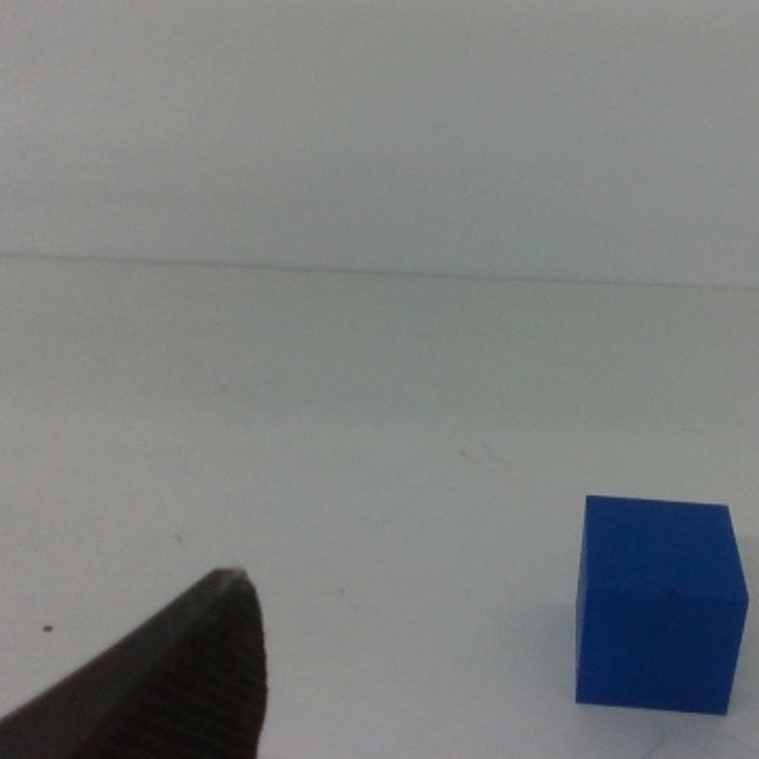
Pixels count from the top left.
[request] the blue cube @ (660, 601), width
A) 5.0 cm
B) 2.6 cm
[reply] A
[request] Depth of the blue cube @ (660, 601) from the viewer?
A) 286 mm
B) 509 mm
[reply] A
